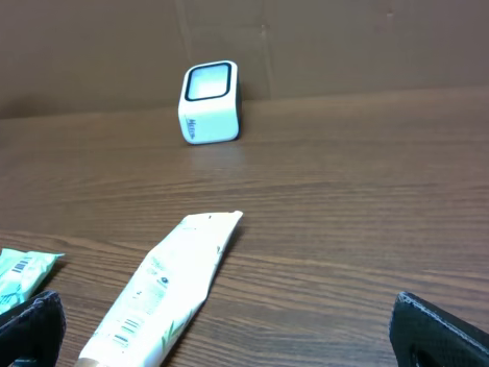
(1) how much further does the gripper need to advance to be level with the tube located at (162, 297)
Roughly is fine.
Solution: 0.14 m
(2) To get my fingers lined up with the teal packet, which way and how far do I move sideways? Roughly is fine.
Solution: 0.22 m to the left
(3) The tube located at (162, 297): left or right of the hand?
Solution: Left
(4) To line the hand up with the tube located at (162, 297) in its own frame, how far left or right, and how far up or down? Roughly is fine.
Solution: 0.05 m to the left and 0.12 m down
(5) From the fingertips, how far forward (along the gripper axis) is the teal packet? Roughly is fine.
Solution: 0.18 m
